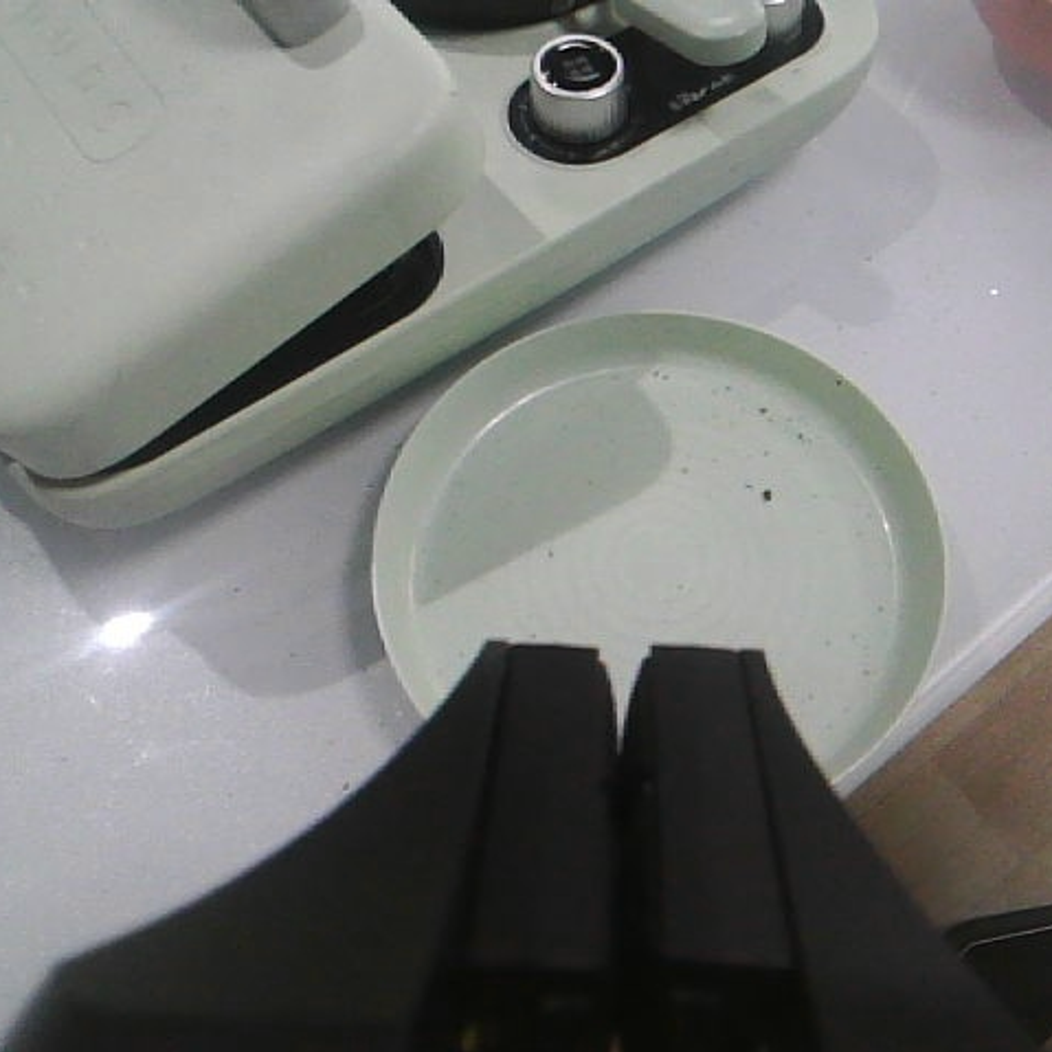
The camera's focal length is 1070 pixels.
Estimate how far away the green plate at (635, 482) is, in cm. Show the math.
Actual size ≈ 18.4 cm
Opposite edges: (387, 485), (942, 576)
Size in the image = √((942 - 387)² + (576 - 485)²) = 562 px
Distance = focal length · actual size / size in the image = 1070 · 18.4 / 562 = 35.0 cm
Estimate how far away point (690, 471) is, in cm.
38.0
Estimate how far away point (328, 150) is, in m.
0.293
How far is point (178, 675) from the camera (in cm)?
34.7
